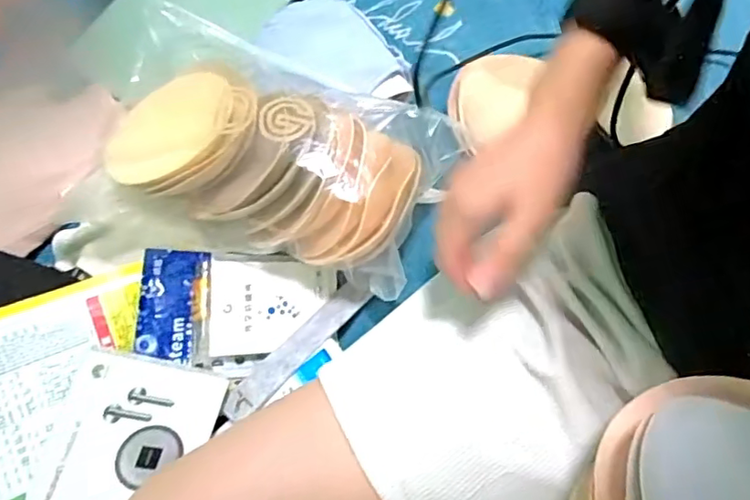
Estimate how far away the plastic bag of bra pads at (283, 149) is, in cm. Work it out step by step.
Endpoints: (91, 172), (400, 297)
Actual span: about 28.3 cm
Span in pixels = sqrt((400 - 91)^2 + (297 - 172)^2) = 333 px
Focal length: about 570 px
Distance = focal length * actual span / span in pixels = 570 * 28.3 / 333 = 48.4 cm
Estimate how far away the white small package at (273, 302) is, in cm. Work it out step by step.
Endpoints: (210, 290), (335, 290)
Actual span: about 10.7 cm
Span in pixels = 335 - 210 = 125 px
Distance = focal length * actual span / span in pixels = 570 * 10.7 / 125 = 48.8 cm
